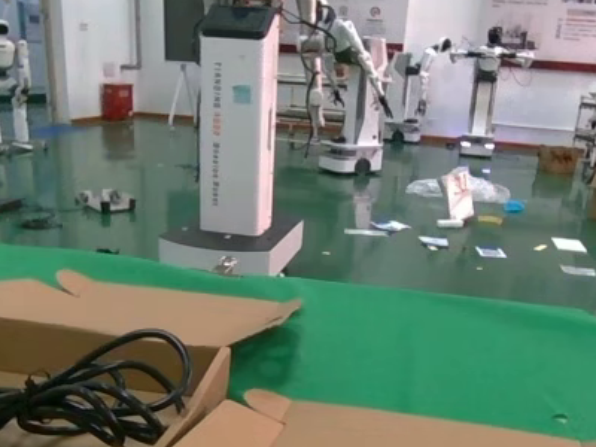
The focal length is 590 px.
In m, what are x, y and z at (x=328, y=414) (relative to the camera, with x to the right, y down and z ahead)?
(0.026, 0.160, 0.475)

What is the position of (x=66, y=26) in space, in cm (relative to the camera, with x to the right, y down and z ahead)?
(-241.5, -205.4, 639.8)

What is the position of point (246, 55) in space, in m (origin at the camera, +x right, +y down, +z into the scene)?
(-0.210, -0.692, 2.506)

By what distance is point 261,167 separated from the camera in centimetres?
263.2

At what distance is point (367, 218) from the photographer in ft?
13.46

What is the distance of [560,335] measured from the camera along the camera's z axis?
2.166 ft

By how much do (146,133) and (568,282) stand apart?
208.72 inches

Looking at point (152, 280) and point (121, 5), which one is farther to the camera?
point (121, 5)

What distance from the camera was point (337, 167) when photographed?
5.47 m

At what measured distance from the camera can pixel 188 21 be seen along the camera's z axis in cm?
669.1

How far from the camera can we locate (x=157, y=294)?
70.3 cm

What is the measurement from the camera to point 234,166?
2.63 metres

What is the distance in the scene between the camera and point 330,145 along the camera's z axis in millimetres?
5457

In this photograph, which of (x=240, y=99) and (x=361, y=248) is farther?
(x=361, y=248)

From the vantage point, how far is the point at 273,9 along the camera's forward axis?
2.63 m

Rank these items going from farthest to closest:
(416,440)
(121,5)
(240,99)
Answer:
(121,5)
(240,99)
(416,440)

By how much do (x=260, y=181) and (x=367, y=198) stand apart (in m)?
2.14

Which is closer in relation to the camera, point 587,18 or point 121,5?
point 587,18

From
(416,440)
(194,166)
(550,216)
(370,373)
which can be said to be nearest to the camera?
(416,440)

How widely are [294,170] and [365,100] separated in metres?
0.93

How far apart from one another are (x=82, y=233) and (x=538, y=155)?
16.268ft

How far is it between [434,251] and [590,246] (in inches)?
45.52

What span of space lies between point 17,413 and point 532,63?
22.470 feet
